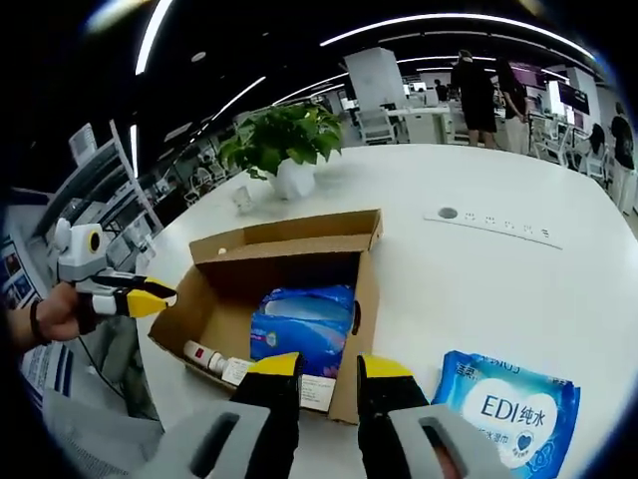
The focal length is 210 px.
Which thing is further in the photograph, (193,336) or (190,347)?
(193,336)

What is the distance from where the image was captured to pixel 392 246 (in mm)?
335

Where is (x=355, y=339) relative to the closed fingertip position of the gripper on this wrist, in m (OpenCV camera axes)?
(0.009, 0.007, 0.022)

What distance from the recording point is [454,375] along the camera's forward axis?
0.431 ft

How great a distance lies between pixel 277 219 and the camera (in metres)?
0.552

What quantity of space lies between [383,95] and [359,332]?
5.567 metres

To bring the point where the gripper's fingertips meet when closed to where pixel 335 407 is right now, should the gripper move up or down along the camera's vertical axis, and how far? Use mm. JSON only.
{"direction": "down", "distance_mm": 39}

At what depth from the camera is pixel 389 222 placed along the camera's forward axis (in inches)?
15.39

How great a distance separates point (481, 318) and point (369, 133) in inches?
126.53

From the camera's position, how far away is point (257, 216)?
625mm

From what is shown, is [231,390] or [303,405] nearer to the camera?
[303,405]

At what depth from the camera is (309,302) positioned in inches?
8.49

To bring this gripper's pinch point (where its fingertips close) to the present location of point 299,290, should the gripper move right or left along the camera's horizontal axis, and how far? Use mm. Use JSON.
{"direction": "left", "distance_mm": 44}

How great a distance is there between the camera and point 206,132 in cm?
448.7

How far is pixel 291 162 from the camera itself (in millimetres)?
560

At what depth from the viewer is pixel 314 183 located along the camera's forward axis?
66.8 centimetres

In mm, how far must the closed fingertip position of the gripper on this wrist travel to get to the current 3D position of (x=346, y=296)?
86

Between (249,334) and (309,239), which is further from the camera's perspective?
(309,239)

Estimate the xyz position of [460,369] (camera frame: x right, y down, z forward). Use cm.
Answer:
(11.1, 9.5, 13.4)

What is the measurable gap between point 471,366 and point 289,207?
56.8 centimetres

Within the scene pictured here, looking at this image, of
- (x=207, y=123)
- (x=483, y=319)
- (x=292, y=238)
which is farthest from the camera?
(x=207, y=123)

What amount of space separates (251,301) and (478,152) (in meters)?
0.883

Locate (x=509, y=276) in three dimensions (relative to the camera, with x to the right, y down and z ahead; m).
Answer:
(0.252, 0.028, 0.212)

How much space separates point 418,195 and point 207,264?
453 mm

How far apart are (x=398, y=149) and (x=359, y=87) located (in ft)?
16.097

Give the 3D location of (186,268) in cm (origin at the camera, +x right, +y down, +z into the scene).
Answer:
(-41.6, 3.6, 52.0)

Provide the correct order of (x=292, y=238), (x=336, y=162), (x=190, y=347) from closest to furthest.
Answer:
1. (x=190, y=347)
2. (x=292, y=238)
3. (x=336, y=162)
